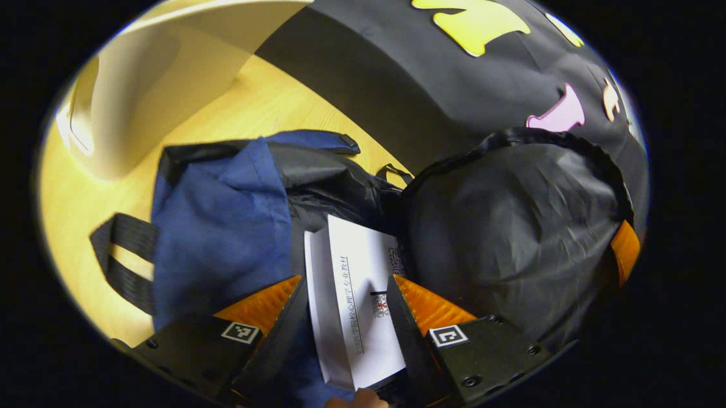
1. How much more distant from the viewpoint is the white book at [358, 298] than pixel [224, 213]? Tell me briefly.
0.9 inches, approximately.
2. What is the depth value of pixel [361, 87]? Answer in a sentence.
The depth is 14.0 inches.
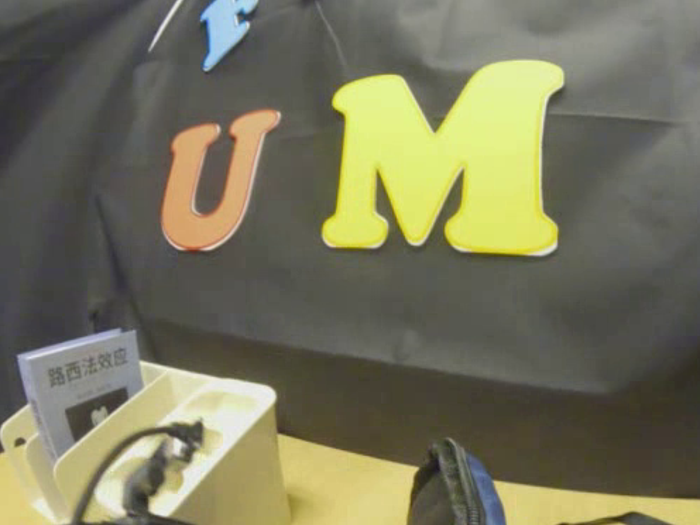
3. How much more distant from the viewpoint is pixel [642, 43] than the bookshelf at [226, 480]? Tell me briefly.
3.8 inches, approximately.
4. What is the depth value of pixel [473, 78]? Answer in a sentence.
The depth is 23.3 inches.
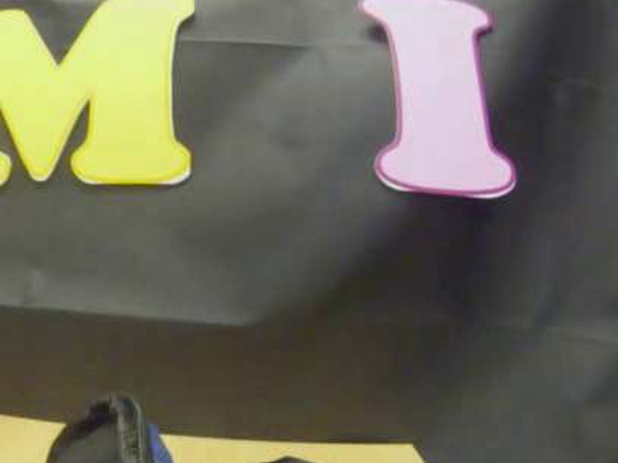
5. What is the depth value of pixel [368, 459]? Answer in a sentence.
The depth is 22.7 inches.
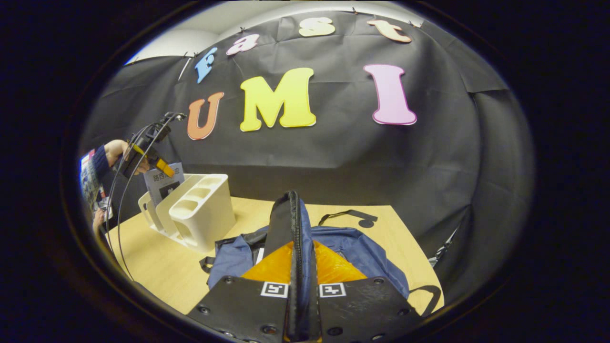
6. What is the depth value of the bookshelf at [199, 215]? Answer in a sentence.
The depth is 12.3 inches.
